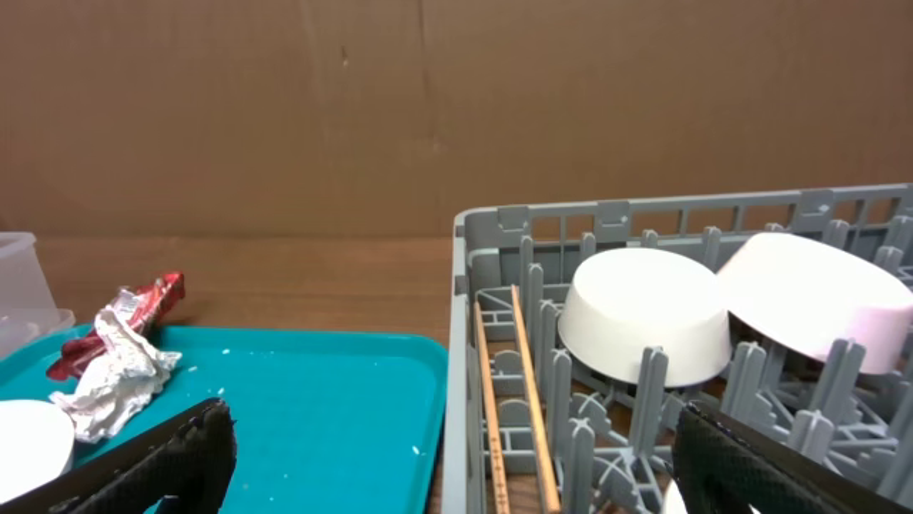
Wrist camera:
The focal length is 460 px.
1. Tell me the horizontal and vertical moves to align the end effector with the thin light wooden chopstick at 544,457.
It needs 0.051 metres to the right and 0.141 metres down.
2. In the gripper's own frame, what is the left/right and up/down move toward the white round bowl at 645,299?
To line the gripper up with the white round bowl at 645,299 in its own frame, it should move 0.122 metres to the right and 0.076 metres down.
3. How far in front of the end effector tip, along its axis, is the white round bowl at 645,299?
0.185 metres or so.
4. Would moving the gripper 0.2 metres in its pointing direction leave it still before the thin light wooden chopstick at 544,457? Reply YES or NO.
NO
